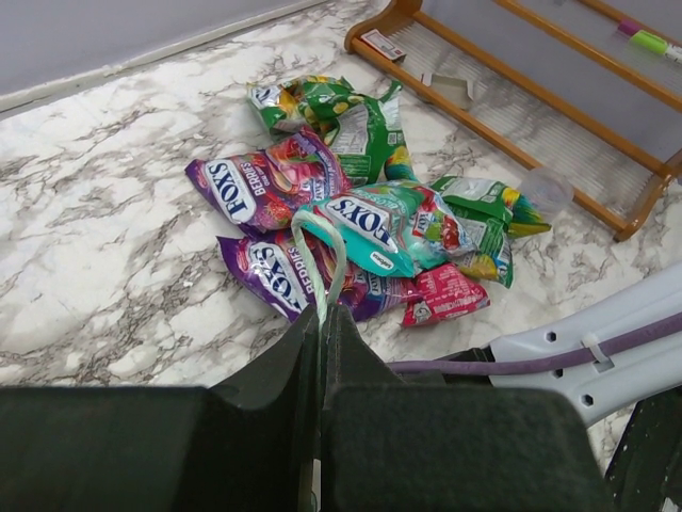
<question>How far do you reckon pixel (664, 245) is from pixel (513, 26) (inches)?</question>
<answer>Approx. 15.6 in</answer>
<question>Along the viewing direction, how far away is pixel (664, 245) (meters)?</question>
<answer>Approx. 0.551 m</answer>
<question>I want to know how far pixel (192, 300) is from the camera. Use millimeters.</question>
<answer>Approx. 392 mm</answer>
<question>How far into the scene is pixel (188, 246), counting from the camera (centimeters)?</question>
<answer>Approx. 42.1 cm</answer>
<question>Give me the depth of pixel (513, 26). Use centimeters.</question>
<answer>Approx. 65.0 cm</answer>
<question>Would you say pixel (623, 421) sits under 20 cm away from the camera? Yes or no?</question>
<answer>No</answer>
